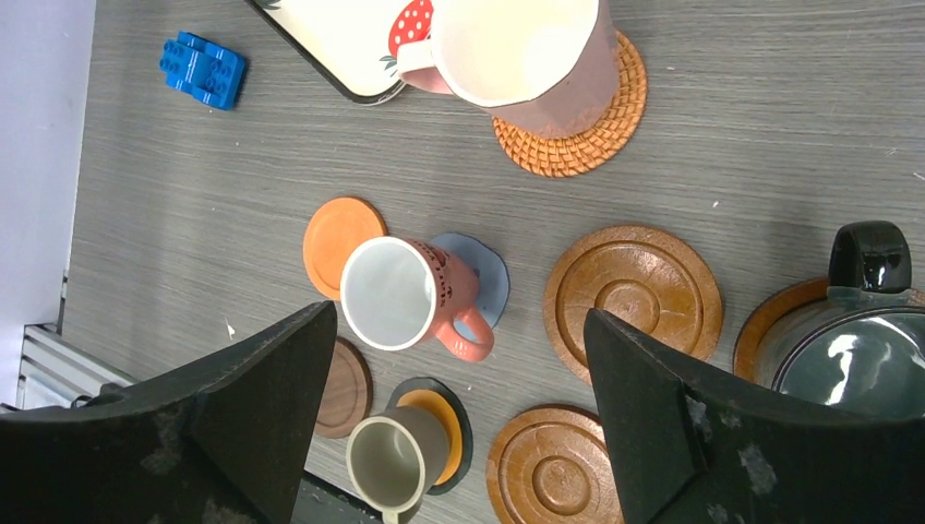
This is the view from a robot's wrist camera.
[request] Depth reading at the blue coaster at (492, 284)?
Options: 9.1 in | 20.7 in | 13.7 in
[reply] 13.7 in
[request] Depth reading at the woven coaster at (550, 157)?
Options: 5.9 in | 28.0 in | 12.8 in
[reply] 12.8 in
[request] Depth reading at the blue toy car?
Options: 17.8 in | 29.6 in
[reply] 17.8 in
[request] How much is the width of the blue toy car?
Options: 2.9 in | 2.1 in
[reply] 2.1 in
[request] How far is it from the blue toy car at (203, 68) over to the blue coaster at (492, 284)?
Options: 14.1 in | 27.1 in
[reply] 14.1 in
